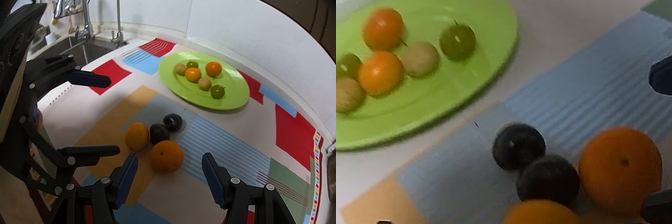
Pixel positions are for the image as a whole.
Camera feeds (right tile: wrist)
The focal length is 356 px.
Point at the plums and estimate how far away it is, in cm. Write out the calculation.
Pixel: (547, 179)
Edges: (518, 175), (580, 183)
Size in pixels = sqrt((580 - 518)^2 + (183 - 175)^2) = 63 px
Real size ≈ 2.9 cm
Distance = focal length * real size / size in pixels = 356 * 2.9 / 63 = 16.4 cm
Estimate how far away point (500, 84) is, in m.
0.251
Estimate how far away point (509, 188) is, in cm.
19.0
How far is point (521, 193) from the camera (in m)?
0.167
